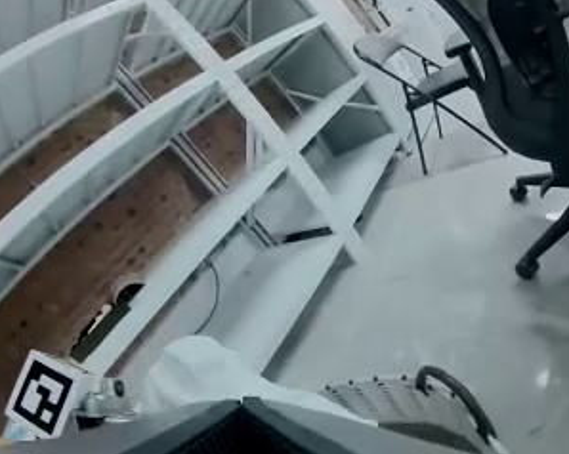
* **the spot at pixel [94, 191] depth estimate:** 1059 millimeters
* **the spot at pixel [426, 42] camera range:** 3040 millimeters
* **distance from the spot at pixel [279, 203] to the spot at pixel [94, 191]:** 1078 millimeters
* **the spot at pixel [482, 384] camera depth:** 576 millimeters
